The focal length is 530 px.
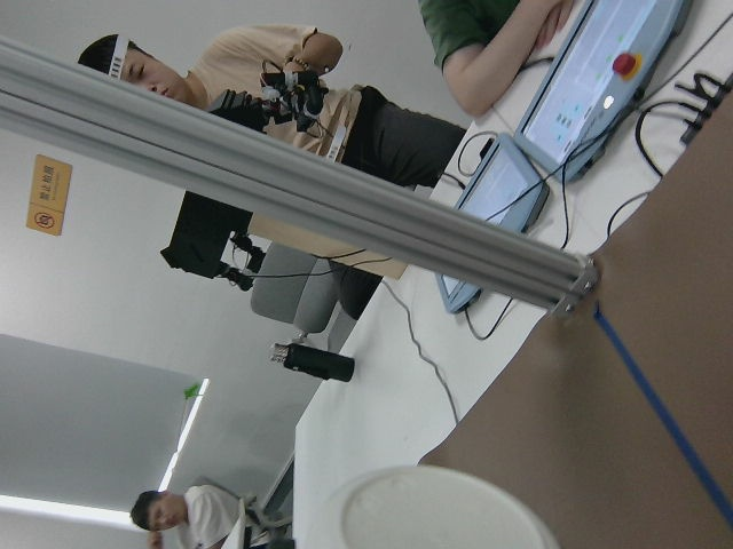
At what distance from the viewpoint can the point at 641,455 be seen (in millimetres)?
461

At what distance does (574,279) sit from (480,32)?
30.57 inches

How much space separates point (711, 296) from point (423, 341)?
2.325ft

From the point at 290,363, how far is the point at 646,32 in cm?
105.2

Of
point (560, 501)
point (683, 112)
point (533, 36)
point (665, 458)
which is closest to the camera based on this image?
point (665, 458)

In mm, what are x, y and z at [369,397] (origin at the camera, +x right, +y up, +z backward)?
(4, -305, -1291)

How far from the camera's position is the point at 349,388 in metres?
1.427

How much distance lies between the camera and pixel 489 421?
66.8 centimetres

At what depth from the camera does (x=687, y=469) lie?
42.1cm

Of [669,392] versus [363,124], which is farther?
[363,124]

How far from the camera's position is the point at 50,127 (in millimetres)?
409

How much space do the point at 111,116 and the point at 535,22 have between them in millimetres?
826

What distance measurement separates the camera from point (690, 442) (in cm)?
42.5

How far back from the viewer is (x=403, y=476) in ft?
0.846

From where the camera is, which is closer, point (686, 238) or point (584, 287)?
point (686, 238)

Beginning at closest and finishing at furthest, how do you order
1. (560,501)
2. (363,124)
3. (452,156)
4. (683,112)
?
(560,501) < (683,112) < (452,156) < (363,124)

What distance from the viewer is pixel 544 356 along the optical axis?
60.9 cm

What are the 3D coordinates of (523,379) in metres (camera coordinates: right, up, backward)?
(0.186, -0.127, -0.632)

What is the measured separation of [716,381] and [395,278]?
3.081 ft

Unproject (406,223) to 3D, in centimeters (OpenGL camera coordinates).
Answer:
(3.6, 4.6, -49.4)

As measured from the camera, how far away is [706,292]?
44.9cm

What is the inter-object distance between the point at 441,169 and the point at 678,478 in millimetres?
1059

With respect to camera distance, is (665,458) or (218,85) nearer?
(665,458)
